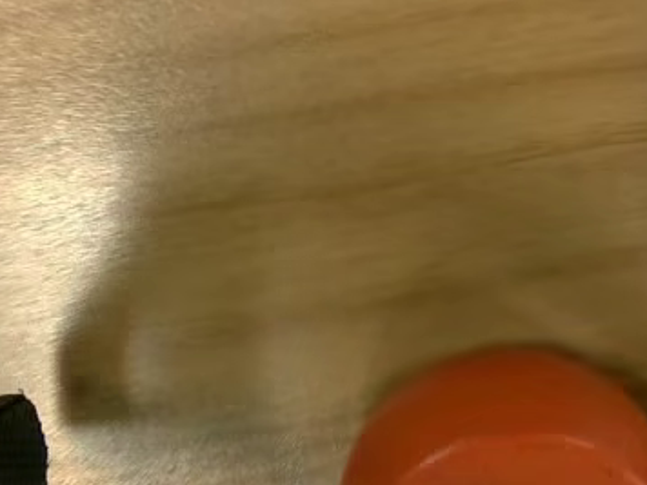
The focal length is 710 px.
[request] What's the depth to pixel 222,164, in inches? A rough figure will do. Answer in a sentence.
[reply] Pixel 222,164 is at a depth of 4 inches.
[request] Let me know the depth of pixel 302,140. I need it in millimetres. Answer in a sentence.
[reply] The z-distance from the camera to pixel 302,140 is 91 millimetres.
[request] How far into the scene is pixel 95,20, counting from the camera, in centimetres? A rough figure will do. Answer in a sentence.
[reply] Relative to the camera, pixel 95,20 sits at a depth of 9 centimetres.
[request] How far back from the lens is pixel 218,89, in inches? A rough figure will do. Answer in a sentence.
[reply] Relative to the camera, pixel 218,89 sits at a depth of 4 inches.
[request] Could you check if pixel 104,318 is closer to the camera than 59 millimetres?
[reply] no
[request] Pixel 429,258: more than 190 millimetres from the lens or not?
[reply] no
